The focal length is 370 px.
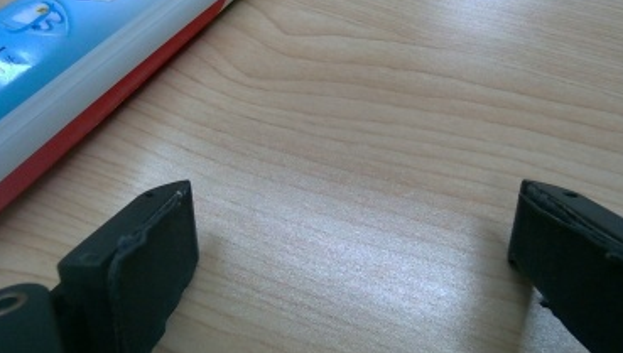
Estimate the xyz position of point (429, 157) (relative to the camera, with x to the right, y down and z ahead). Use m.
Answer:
(0.037, -0.006, 0.114)

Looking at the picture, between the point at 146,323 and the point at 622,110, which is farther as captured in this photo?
the point at 622,110

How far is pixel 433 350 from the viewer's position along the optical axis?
0.090 metres

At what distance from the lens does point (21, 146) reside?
9.6 centimetres

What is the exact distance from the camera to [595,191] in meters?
0.107

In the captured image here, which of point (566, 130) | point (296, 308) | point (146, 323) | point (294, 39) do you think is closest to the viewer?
point (146, 323)

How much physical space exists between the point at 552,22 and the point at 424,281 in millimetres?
117

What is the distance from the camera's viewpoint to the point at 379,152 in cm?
11.6

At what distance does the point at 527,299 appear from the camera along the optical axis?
0.094m

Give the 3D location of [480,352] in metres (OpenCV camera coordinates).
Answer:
(0.042, 0.044, 0.089)

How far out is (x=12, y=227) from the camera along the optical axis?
0.357ft

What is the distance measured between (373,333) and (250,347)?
0.031 m

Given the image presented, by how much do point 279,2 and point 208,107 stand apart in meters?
0.057

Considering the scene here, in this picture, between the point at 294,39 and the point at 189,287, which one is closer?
the point at 189,287

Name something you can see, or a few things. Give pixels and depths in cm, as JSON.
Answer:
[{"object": "toothpaste", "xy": [65, 51], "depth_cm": 10.1}]

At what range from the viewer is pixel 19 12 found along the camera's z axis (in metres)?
0.101

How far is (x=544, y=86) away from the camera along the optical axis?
0.126 metres

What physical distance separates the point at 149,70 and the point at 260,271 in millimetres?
77
